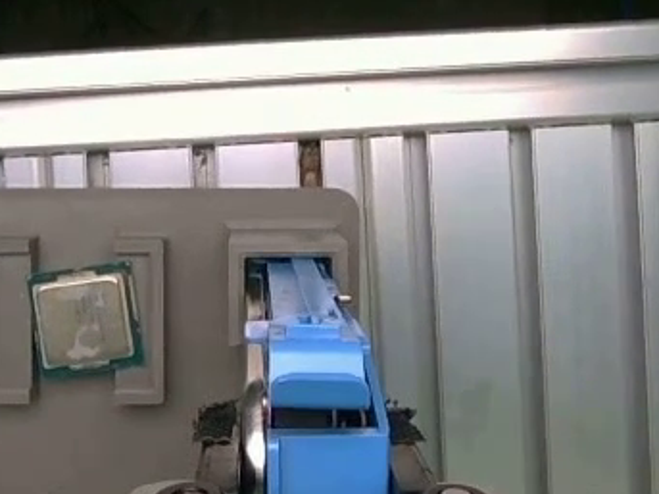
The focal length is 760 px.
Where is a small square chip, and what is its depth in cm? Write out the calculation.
Location: (85, 318)
Edge pixels: (79, 269), (93, 370)
Size in the image = √((93 − 79)² + (370 − 269)²) = 102 px
Real size ≈ 3.6 cm
Depth = focal length × real size ÷ size in the image = 760 × 3.6 ÷ 102 = 26.8 cm
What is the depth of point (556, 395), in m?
0.286
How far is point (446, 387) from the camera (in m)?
0.285
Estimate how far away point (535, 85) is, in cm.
28.6
